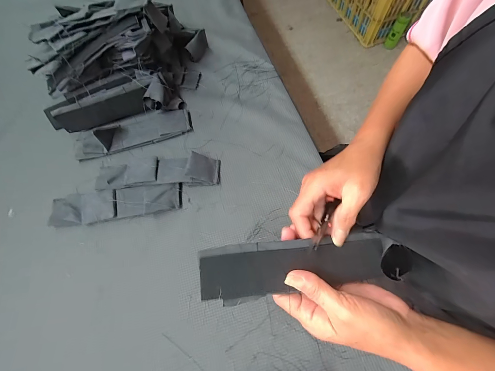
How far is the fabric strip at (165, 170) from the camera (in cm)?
38.7
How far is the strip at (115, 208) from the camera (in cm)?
37.6
